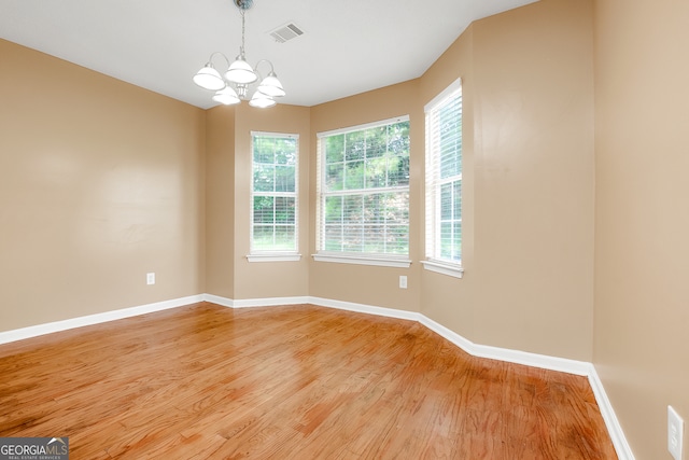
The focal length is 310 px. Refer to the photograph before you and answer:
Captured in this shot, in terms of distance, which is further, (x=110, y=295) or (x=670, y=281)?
(x=110, y=295)

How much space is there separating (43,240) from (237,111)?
2406 millimetres

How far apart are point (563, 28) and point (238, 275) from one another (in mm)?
3932

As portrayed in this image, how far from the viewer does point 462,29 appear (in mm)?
2602

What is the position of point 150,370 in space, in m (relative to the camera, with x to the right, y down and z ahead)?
(-1.40, 1.01, 2.26)

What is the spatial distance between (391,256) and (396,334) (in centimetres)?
92

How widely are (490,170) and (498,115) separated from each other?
1.38 ft

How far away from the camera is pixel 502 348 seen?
243 cm

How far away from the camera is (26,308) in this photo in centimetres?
286

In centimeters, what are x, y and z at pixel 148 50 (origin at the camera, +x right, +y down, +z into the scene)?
(-181, -166, 290)

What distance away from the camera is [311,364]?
2.36m

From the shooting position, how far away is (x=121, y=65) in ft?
10.4

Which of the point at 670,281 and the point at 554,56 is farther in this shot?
the point at 554,56

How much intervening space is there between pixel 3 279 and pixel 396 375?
3409 mm

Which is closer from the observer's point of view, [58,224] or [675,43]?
[675,43]

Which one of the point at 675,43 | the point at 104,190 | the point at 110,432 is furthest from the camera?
the point at 104,190

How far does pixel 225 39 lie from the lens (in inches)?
107

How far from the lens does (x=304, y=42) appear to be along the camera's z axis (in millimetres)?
2783

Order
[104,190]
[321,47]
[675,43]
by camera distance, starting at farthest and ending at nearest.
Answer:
[104,190]
[321,47]
[675,43]

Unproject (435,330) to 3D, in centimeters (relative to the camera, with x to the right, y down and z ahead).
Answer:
(90, 99, 311)

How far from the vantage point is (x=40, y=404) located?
180 cm

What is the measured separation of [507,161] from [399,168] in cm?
136

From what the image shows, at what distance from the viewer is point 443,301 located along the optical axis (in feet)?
9.82
